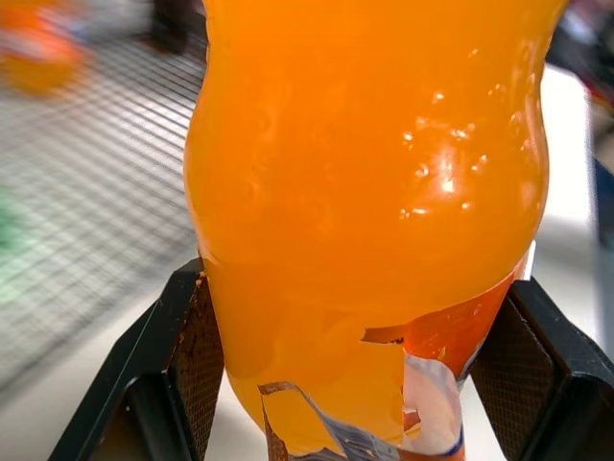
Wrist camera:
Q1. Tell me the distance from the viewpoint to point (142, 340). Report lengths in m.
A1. 0.062 meters

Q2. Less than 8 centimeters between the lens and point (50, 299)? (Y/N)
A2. N

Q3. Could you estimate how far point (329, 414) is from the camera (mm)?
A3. 67 millimeters

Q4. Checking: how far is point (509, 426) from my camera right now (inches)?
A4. 2.7 inches

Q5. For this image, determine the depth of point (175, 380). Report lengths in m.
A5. 0.060 meters

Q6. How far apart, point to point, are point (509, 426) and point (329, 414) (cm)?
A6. 3.4 centimeters

